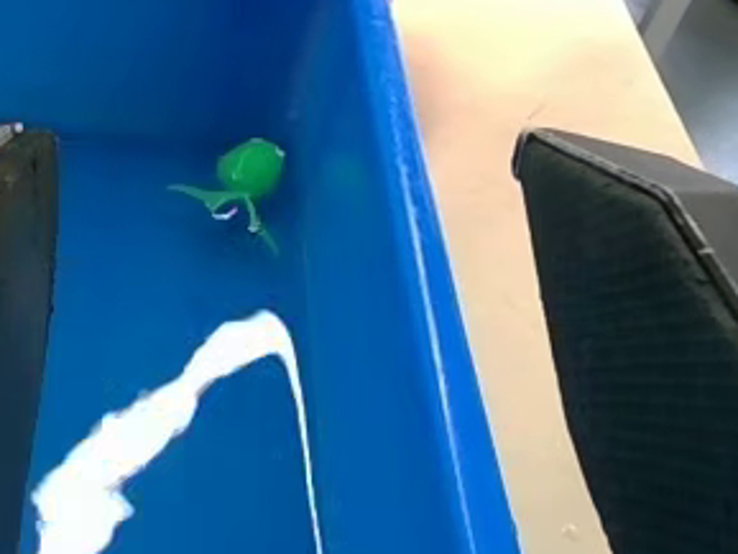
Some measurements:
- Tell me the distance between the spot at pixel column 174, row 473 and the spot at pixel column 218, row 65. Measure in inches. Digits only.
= 4.7
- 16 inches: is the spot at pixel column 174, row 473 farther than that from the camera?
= No.
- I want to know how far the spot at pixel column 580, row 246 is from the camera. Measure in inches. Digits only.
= 3.4
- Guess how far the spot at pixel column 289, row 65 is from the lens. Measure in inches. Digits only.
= 11.1
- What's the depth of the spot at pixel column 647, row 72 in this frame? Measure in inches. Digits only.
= 17.0
